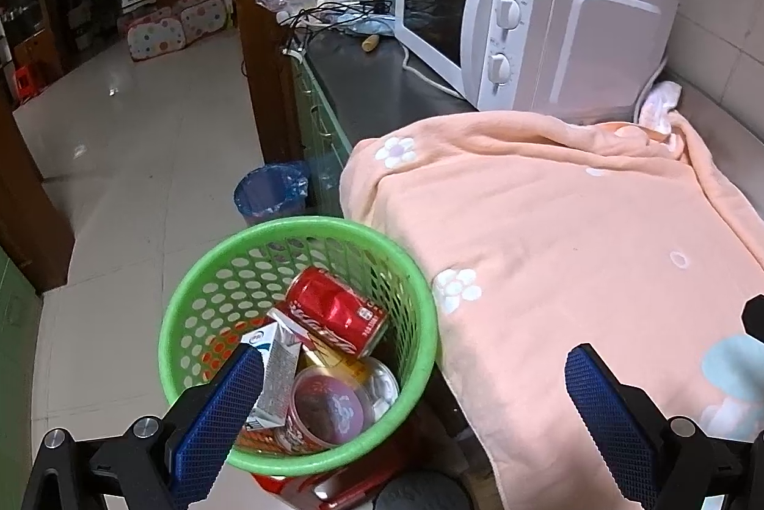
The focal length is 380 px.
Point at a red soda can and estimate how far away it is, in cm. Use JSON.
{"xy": [336, 314], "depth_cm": 39.1}
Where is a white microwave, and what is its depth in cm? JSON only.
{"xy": [528, 30], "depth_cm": 35.7}
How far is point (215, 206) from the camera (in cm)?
142.6
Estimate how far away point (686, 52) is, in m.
0.455
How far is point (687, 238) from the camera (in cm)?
37.9
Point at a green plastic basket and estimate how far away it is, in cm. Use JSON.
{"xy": [192, 287], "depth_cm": 34.5}
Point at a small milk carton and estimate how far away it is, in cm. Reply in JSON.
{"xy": [278, 378], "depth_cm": 33.8}
